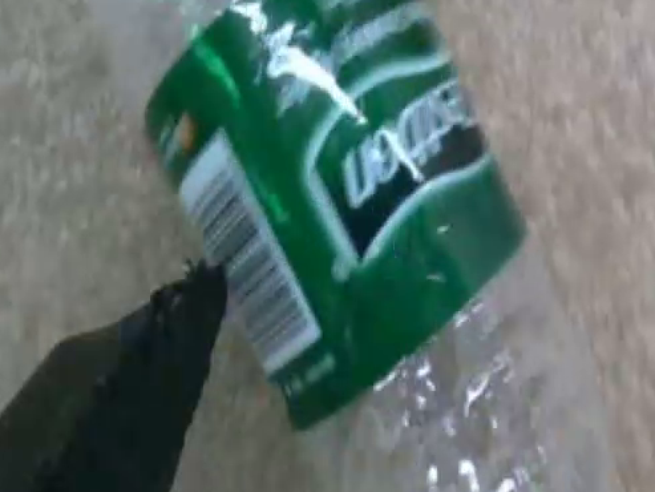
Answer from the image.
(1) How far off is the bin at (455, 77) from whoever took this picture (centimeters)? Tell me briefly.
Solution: I can't see the bin here.
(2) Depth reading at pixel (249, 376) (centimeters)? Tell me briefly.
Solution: 15.7 cm, roughly.
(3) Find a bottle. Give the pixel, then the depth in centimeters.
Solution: (346, 170), 12.2 cm
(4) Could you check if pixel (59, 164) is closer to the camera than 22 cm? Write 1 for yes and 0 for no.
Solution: 1
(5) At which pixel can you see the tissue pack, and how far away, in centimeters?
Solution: This image doesn't seem to have a tissue pack in it.
